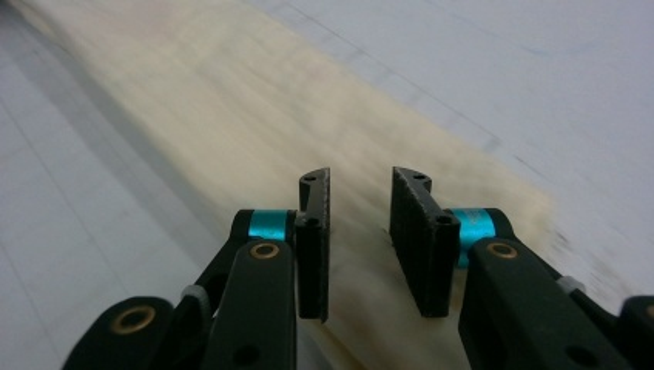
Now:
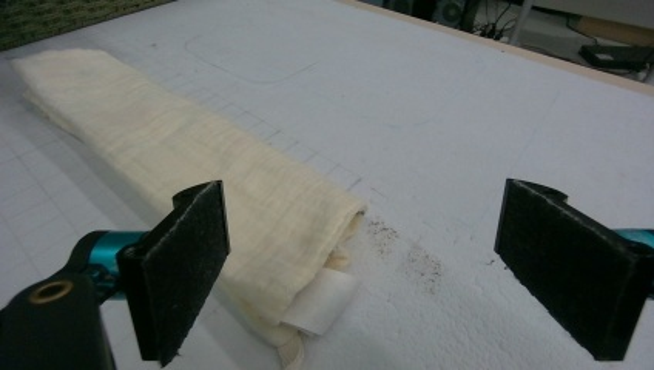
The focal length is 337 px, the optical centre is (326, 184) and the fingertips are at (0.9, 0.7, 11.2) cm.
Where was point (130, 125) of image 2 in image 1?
[146, 35]
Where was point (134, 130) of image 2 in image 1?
[154, 44]
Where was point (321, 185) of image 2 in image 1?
[468, 161]
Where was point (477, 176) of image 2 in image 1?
out of view
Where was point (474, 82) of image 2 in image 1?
out of view
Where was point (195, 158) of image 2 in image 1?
[253, 102]
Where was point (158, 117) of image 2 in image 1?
[187, 23]
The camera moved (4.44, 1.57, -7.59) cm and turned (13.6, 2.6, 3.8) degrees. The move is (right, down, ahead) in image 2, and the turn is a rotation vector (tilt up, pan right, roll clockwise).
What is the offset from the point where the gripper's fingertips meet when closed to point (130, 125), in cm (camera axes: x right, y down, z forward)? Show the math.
In image 1: (146, 35)
Lens distortion: small
Corrected for the turn = (146, 35) rotated by (-13.6, -2.6, -3.8) degrees = (132, 132)
Parallax in y = 132 - 125 = 7 px, too small to triangulate
Estimated depth ≈ 22.6 cm
Right of the camera ≈ -13.3 cm
Down from the camera ≈ -4.0 cm
Offset = (right, down, depth) - fingertips = (-13.3, -4.0, 22.6) - (0.9, 0.7, 11.2) = (-14.2, -4.7, 11.4) cm
Between the fingers? no
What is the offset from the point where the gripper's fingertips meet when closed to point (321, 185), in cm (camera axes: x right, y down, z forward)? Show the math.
In image 1: (468, 161)
Lens distortion: small
Corrected for the turn = (468, 161) rotated by (-13.6, -2.6, -3.8) degrees = (452, 232)
Parallax in x = 452 - 321 = 131 px
Pixels from centre = 452 - 326 = 126 px
Depth = (focal length · move right - pixels from centre · move ahead) / parallax = (337 · 4.44 - 126 · (-7.59)) / 131 = (1496.28 - (-956.34)) / 131 = 2452.62 / 131 = 18.7 cm
Right of the camera = (x - centre x) · depth / focal length = (321 - 326) · 18.7 / 337 = -0.3 cm
Down from the camera = (y - centre y) · depth / focal length = (185 - 184) · 18.7 / 337 = 0.1 cm
Offset = (right, down, depth) - fingertips = (-0.3, 0.1, 18.7) - (0.9, 0.7, 11.2) = (-1.2, -0.6, 7.5) cm
Between the fingers? no
